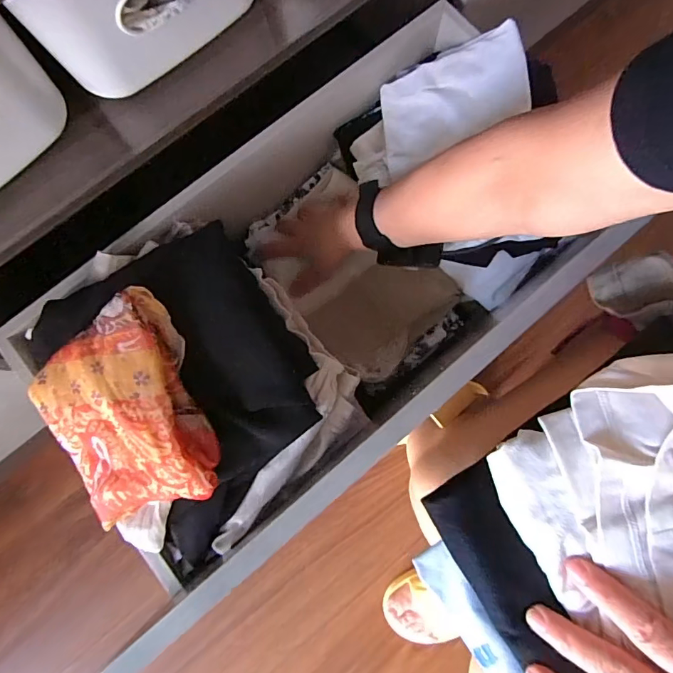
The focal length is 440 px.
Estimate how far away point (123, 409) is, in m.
0.348
